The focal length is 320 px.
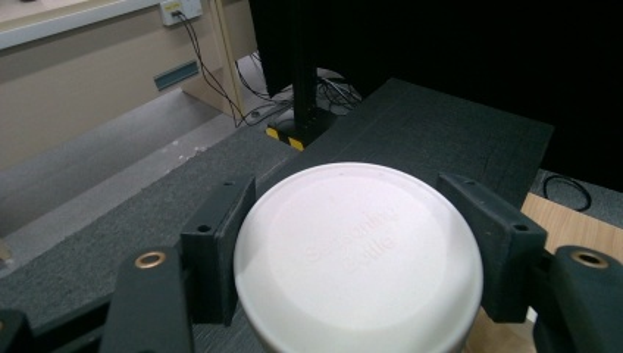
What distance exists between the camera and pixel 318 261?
0.252ft

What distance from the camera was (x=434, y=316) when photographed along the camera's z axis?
67mm

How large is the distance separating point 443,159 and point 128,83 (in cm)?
136.2

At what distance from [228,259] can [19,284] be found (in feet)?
5.132

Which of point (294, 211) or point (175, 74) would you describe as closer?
point (294, 211)

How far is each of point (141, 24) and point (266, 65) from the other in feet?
1.785

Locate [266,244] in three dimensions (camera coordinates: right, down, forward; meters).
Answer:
(-0.011, 0.017, 0.080)

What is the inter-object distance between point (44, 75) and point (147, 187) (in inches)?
23.12

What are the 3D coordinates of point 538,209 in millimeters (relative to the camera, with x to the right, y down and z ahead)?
(412, 59, 576)

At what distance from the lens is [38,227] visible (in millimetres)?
1373

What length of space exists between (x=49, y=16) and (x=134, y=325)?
4.571 ft

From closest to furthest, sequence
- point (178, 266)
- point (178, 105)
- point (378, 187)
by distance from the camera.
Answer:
point (178, 266) → point (378, 187) → point (178, 105)

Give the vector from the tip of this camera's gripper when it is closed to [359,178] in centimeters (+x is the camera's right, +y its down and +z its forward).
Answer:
(0.4, -0.7, -1.9)

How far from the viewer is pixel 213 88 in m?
1.617

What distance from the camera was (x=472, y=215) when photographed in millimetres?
84

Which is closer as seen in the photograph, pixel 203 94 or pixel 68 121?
pixel 68 121

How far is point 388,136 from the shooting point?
0.410m

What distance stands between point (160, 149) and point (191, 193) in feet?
1.440

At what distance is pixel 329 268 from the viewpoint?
2.96 inches

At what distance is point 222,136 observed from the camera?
1783 mm

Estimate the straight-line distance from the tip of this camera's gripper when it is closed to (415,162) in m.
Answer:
0.282

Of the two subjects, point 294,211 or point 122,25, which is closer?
point 294,211

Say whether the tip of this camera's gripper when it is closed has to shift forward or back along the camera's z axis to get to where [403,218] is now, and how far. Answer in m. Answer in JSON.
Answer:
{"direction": "back", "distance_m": 0.029}

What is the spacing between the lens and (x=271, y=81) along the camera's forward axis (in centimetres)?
160.5

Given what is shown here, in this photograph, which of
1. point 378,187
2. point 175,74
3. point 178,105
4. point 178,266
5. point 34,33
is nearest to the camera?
point 178,266

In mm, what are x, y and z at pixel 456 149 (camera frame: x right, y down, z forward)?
(174, -34, 385)

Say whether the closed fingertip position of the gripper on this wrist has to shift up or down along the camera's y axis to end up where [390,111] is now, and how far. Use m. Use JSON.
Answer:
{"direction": "up", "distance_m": 0.101}
